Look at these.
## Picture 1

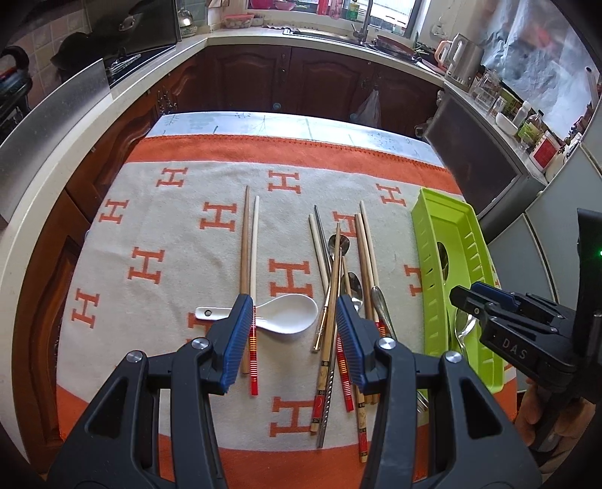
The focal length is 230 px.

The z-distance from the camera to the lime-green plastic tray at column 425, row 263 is 27.2 cm.
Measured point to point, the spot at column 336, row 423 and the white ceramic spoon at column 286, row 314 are 13.1 cm apart.
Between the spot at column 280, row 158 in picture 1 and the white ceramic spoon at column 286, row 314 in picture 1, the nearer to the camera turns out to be the white ceramic spoon at column 286, row 314 in picture 1.
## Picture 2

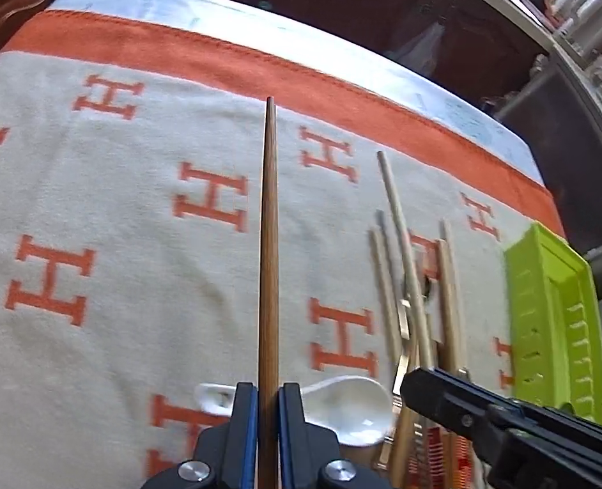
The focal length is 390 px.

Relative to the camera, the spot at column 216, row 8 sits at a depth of 37.1 cm.
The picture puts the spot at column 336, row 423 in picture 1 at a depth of 17.1 cm.
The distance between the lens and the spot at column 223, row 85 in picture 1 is 81.6 cm.
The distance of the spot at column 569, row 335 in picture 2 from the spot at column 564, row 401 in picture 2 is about 7.5 cm.
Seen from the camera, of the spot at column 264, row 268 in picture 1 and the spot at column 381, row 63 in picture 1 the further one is the spot at column 381, row 63 in picture 1.
